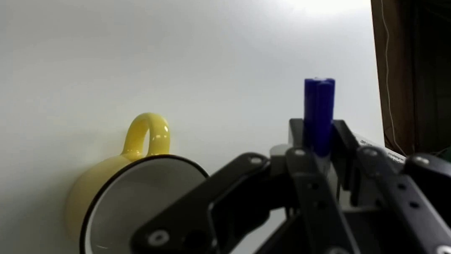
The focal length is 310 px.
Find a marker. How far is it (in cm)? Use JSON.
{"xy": [320, 104], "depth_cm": 14.5}
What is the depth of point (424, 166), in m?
0.116
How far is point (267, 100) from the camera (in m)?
0.408
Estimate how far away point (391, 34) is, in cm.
238.2
